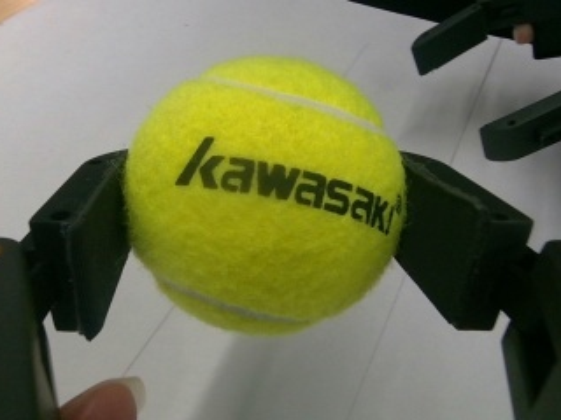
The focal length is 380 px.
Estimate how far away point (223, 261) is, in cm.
6.4
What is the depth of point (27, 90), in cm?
28.8
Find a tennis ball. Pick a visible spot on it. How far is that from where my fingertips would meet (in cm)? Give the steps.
Where the fingertips would meet: pixel (251, 193), depth ≈ 10.8 cm
Tennis ball: pixel (263, 175), depth ≈ 6.0 cm
Ahead = object depth − fingertip depth = 6.0 − 10.8 = -4.8 cm
Right of the fingertips ≈ 0.0 cm
Down from the fingertips ≈ -0.1 cm
Total distance = √(ahead² + right² + down²) = √((-4.8)² + 0.0² + (-0.1)²) = 4.8 cm
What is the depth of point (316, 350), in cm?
17.6
